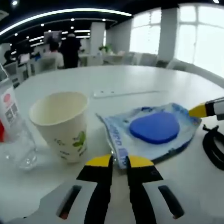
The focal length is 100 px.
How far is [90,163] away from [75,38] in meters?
2.538

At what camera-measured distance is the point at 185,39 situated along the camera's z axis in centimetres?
160.1

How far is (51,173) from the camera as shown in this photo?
0.107m

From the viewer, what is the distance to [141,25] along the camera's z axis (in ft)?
9.193

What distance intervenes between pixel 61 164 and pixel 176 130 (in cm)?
20.0

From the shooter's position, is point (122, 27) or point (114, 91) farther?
point (122, 27)

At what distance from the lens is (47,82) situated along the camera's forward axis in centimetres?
44.6

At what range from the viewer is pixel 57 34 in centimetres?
202.2

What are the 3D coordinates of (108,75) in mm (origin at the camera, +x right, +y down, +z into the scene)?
(-19, -190, 523)

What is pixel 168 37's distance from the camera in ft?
6.598

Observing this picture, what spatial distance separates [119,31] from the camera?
13.261 feet

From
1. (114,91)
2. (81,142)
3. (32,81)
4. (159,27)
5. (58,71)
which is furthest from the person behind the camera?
(159,27)

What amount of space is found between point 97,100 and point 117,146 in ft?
0.560

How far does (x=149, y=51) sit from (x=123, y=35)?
1958mm

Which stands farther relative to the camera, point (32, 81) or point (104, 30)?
point (104, 30)

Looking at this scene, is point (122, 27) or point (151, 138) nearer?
point (151, 138)

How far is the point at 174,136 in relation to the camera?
15.6 centimetres

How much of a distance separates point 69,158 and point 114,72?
0.559m

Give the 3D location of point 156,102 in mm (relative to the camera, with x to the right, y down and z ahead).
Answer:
(129, -29, 285)

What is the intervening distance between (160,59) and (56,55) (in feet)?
7.762

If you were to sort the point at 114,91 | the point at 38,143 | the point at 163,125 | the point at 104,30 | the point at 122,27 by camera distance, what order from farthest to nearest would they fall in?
the point at 104,30 → the point at 122,27 → the point at 114,91 → the point at 163,125 → the point at 38,143

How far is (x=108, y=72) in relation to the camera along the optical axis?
60.0 cm

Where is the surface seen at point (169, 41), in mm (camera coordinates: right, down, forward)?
(1540, -1937, 2053)
